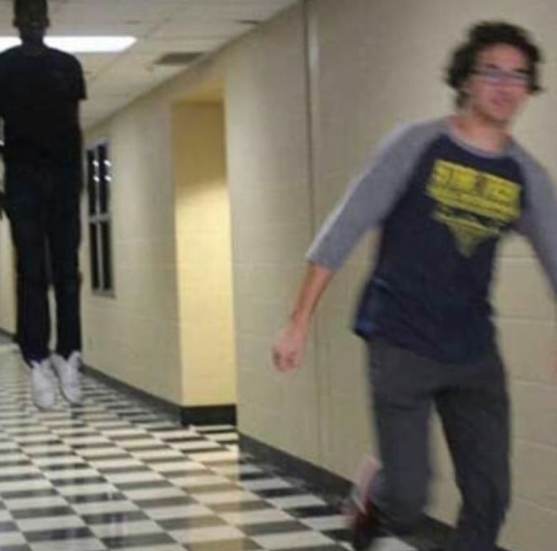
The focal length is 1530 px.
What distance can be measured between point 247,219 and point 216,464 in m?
1.53

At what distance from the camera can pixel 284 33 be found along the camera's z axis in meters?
8.54

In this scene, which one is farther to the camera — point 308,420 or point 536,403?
point 308,420

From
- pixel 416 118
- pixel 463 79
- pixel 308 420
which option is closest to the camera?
pixel 463 79

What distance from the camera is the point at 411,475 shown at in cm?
347

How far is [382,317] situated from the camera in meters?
3.46

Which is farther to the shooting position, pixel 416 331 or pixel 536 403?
pixel 536 403

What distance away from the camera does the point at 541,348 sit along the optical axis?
5.61 metres

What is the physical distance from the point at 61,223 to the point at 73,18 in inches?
168

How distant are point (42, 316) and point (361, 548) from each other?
4.32ft

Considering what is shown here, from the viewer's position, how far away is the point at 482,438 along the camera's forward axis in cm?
351

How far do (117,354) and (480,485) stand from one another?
1089cm

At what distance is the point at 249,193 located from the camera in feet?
31.1

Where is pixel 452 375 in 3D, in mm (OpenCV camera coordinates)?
(392, 225, 3445)

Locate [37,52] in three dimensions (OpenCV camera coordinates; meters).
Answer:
(-0.63, -0.58, 3.97)

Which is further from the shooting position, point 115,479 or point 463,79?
point 115,479

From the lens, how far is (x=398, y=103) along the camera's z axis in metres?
6.88

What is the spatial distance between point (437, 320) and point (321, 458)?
16.3ft

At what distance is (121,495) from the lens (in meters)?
8.33

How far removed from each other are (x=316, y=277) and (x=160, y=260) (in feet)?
28.8

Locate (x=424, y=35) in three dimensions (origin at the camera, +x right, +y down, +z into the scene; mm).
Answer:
(624, -1024, 6538)

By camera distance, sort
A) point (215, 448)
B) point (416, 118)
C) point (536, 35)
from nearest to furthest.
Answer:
1. point (536, 35)
2. point (416, 118)
3. point (215, 448)

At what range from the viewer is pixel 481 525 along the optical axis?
355 cm
